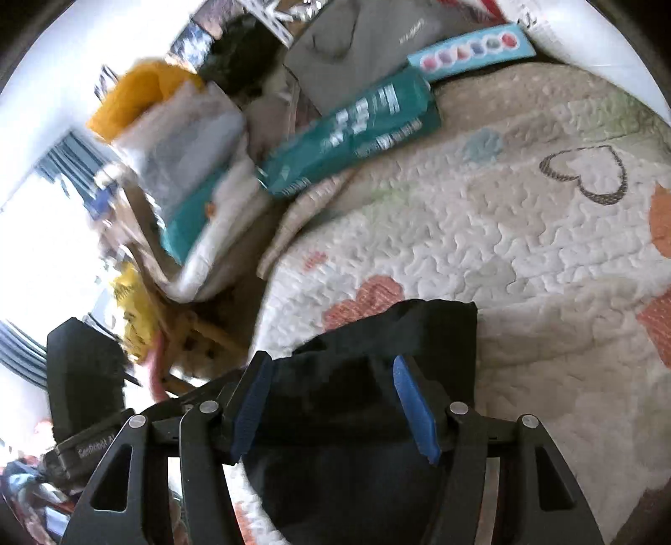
Q1. Work out how far the quilt at (x=524, y=235) is from the camera's viewpoint.
A1. 7.0 inches

Q2. Quick one: point (x=174, y=254) nearer the lens than point (x=215, y=318)? (yes/no)
A2. yes

Q3. Which is closer: point (x=148, y=326), point (x=542, y=301)?
A3. point (x=542, y=301)

Q4. Is point (x=360, y=382) in front of point (x=409, y=206), as seen from the camera? (yes/no)
A4. yes

Q5. Could you estimate how far point (x=476, y=95) is from the camera?
A5. 9.0 inches

